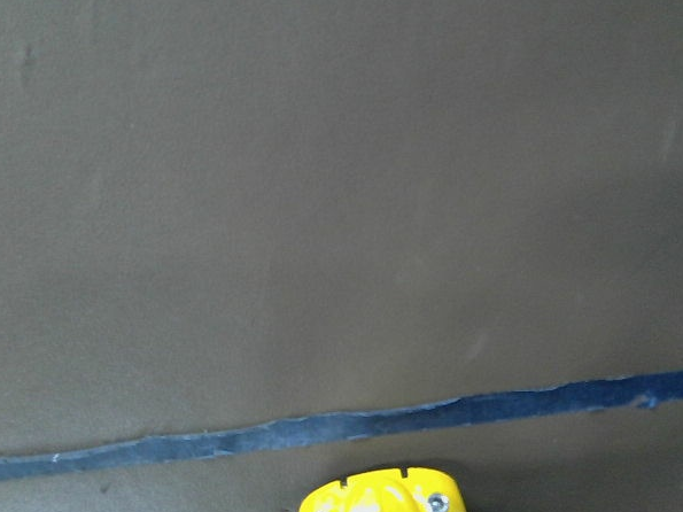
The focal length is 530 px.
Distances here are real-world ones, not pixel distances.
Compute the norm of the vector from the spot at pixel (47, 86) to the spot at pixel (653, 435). Around 7.4 in
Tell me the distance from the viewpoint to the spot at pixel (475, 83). Around 5.0 in
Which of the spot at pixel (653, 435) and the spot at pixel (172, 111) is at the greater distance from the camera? The spot at pixel (653, 435)
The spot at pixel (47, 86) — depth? Around 4.9 in
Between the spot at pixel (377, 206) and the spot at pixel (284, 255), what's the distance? Around 1.1 in
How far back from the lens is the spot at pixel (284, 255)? Around 5.5 in
